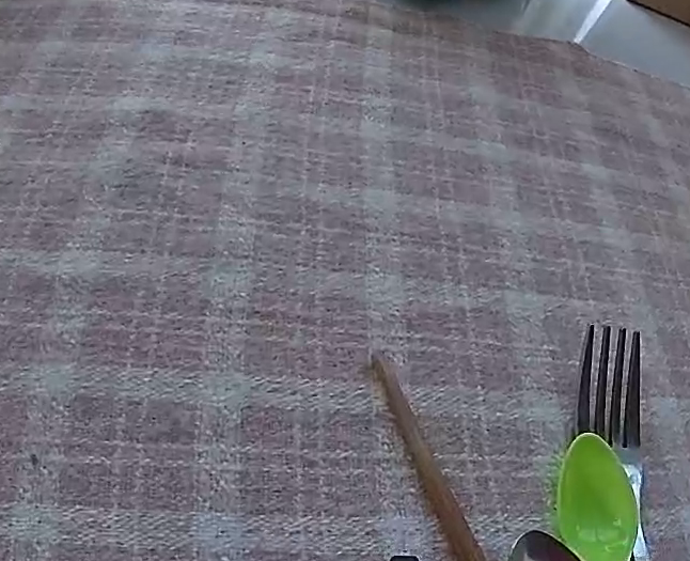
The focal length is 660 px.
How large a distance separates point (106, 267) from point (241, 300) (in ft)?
0.147

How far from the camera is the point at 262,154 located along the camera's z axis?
236 mm

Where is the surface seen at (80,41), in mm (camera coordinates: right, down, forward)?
(-120, -107, 261)

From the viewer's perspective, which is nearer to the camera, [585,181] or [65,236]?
[65,236]

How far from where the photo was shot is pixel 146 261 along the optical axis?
199 mm

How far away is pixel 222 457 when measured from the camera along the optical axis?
16.6 cm

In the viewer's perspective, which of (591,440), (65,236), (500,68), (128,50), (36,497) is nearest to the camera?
(36,497)

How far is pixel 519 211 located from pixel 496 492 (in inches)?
4.58

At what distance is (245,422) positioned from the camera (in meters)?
0.173

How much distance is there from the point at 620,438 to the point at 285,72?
0.196 metres

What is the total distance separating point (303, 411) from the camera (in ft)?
0.585

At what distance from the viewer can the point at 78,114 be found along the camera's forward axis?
0.233 m

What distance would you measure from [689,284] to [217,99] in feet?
0.671

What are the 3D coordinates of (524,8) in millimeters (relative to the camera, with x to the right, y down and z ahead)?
(98, -170, 369)

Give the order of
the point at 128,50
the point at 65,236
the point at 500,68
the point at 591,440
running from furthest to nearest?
the point at 500,68 → the point at 128,50 → the point at 65,236 → the point at 591,440

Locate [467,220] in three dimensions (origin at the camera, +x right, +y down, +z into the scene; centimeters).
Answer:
(4.4, -2.2, 23.7)

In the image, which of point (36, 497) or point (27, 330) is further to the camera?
point (27, 330)

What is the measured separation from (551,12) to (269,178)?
0.816 ft

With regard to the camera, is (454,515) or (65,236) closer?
(454,515)

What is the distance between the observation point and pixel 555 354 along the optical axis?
8.16 inches

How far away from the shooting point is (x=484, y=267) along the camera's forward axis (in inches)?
8.84

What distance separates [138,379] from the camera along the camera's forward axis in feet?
0.573
